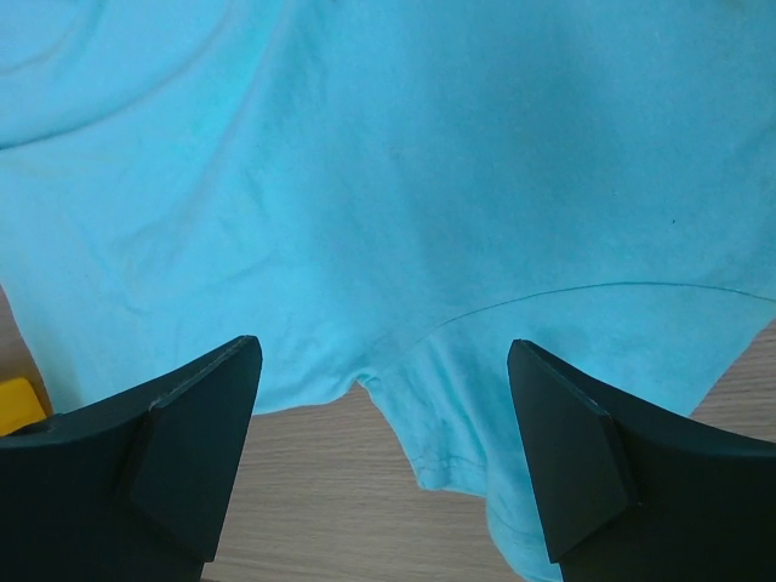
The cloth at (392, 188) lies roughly 12.2 cm from the fingertips.
